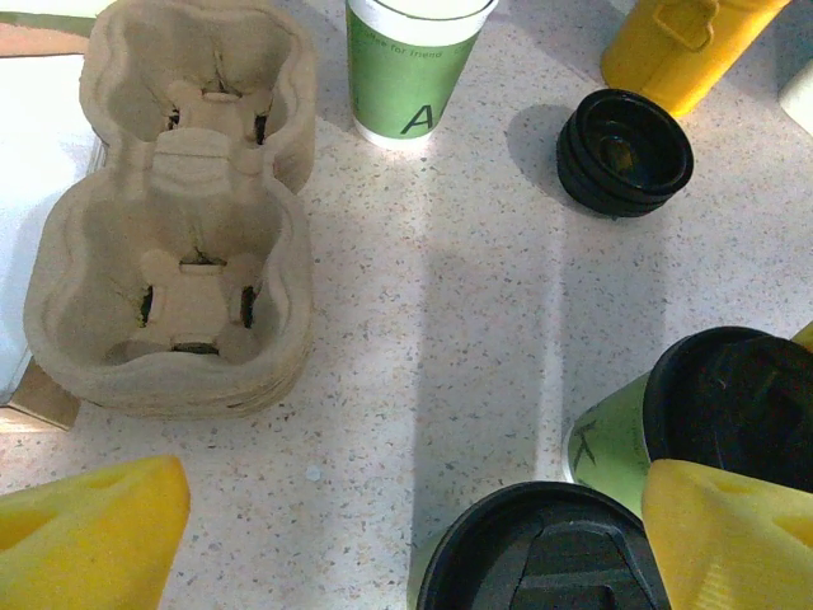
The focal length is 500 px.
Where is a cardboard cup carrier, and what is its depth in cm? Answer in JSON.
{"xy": [191, 216], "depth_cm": 22.3}
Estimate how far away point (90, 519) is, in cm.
6.8
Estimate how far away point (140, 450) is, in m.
0.247
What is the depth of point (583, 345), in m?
0.312
